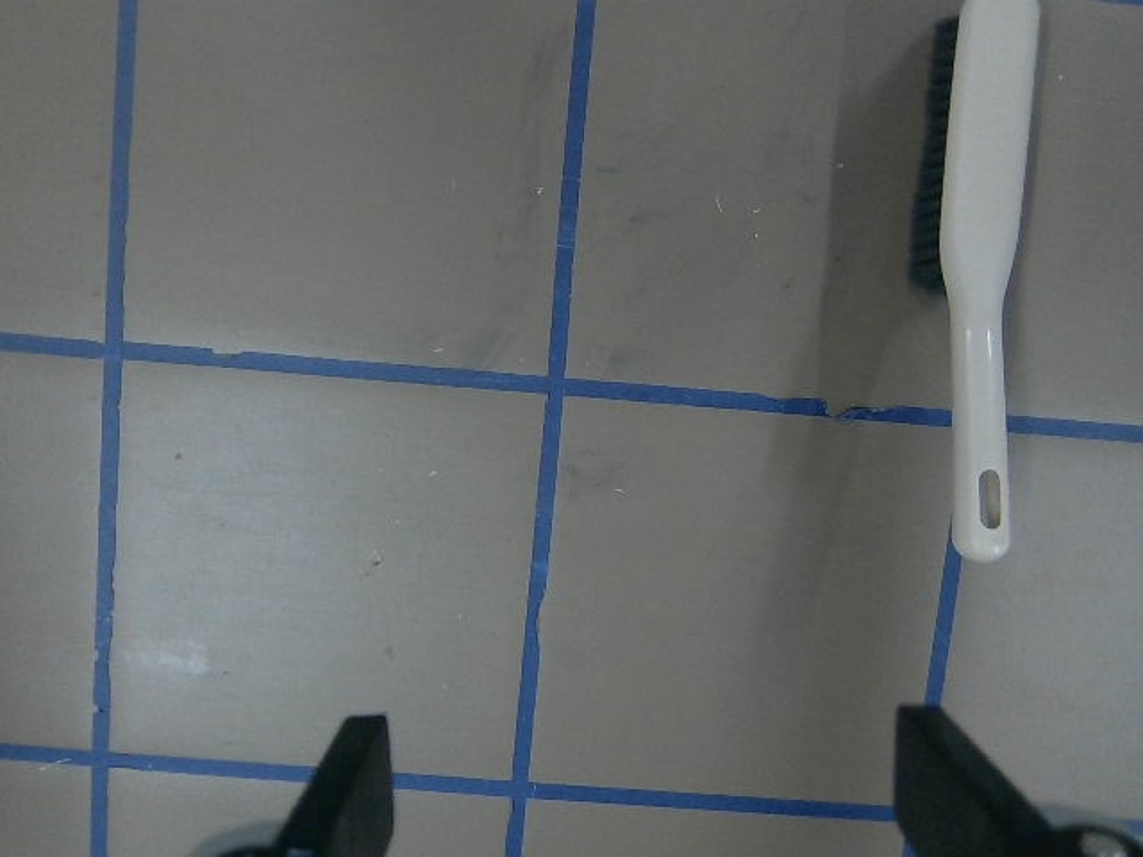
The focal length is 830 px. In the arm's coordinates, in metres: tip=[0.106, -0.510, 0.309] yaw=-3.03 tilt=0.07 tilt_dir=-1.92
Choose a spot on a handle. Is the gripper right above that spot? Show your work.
Handle: pixel (983, 534)
Spot straight below the gripper: (584, 511)
Gap right in the image ≈ 0.182 m
Gap up in the image ≈ -0.003 m
Image right, in the arm's axes = (cos(yaw), sin(yaw)) = (cos(-3.03), sin(-3.03)) = (-0.994, -0.111)
Image up, in the arm's axes = (-sin(yaw), cos(yaw)) = (0.111, -0.994)
Move = gap right × image right + gap up × image up = 0.182 × (-0.994, -0.111) + (-0.003) × (0.111, -0.994) = (-0.181, -0.017) m
New position = tip + move = (0.106, -0.510) + (-0.181, -0.017) = (-0.075, -0.527) m
Distance to move = √((-0.181)² + (-0.017)²) = 0.182 m
Lined up (within 0.02 m)? 0.182 ≥ 0.02, so no
